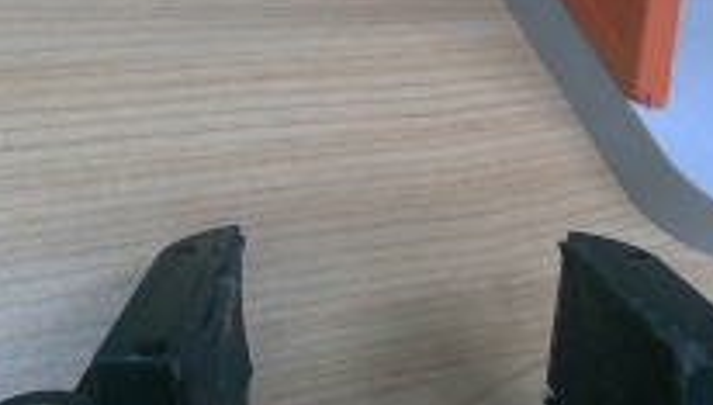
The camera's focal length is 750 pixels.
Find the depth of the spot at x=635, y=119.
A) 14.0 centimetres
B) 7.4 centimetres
A)
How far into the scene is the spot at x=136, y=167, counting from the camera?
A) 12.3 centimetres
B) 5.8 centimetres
A)
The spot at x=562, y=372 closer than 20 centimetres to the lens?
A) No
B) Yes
B)
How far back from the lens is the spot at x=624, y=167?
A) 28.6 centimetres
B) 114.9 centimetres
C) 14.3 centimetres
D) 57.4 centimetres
C)
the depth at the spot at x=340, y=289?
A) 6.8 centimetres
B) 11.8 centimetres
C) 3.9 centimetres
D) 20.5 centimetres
B)
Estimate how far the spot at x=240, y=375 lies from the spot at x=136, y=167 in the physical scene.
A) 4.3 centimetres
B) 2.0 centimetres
A)
